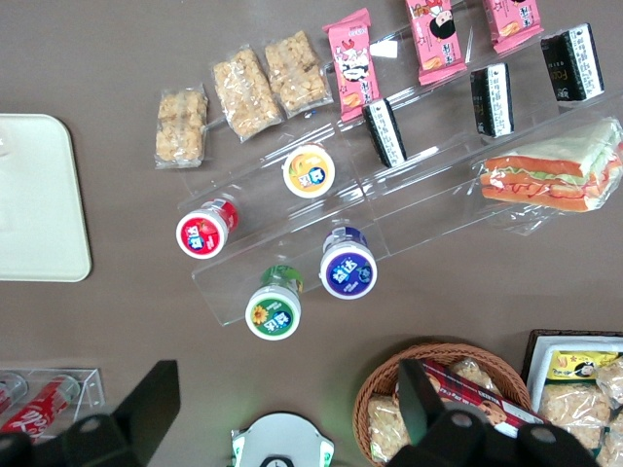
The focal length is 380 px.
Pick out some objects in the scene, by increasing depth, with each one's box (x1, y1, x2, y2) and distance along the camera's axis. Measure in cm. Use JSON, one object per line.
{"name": "wrapped sandwich", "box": [480, 118, 623, 212], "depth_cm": 31.1}
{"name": "pink snack package", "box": [483, 0, 543, 54], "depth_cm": 44.9}
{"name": "pink snack package", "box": [406, 0, 466, 86], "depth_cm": 45.3}
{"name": "pink snack package", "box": [323, 8, 381, 122], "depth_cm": 45.4}
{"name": "bagged cracker", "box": [265, 31, 333, 118], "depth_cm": 49.0}
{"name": "bagged cracker", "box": [212, 47, 283, 142], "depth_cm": 50.4}
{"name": "bagged cracker", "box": [155, 85, 208, 168], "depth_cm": 50.9}
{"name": "red snack box", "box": [421, 360, 548, 438], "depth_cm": 56.4}
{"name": "clear plastic tray", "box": [179, 0, 615, 325], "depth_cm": 57.2}
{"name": "red soda can", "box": [0, 376, 80, 440], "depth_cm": 59.0}
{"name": "bagged cracker", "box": [538, 382, 610, 449], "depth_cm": 59.9}
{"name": "yellow snack package", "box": [547, 351, 619, 381], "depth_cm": 60.0}
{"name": "white tray", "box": [0, 114, 92, 282], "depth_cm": 60.8}
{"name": "bagged cracker", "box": [450, 358, 501, 395], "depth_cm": 60.8}
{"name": "bagged cracker", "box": [368, 395, 410, 462], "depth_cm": 62.7}
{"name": "brown wicker basket", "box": [352, 343, 531, 466], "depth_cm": 63.0}
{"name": "clear plastic tray", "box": [0, 368, 105, 442], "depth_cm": 68.4}

